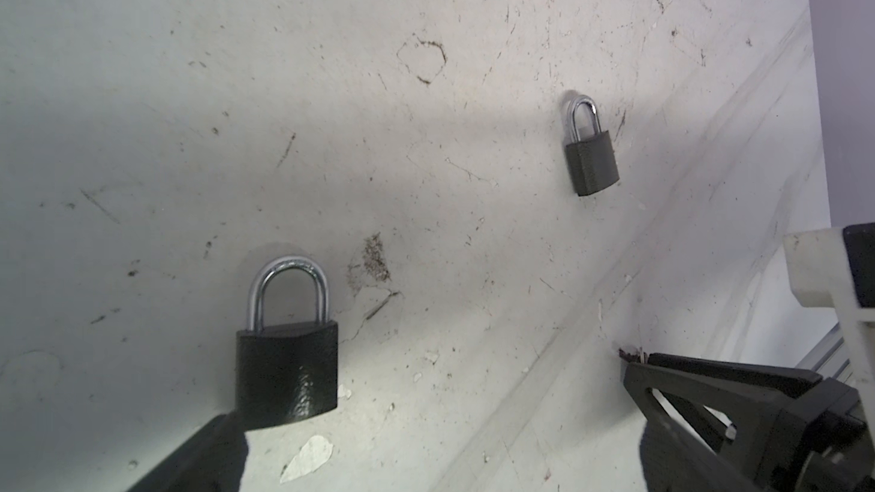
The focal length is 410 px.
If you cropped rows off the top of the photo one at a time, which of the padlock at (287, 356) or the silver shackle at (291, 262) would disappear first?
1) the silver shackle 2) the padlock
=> 1)
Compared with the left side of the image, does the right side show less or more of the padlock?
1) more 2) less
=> 2)
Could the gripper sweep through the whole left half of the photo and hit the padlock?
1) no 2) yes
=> 2)
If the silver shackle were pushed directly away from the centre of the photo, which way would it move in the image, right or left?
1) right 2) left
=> 2)
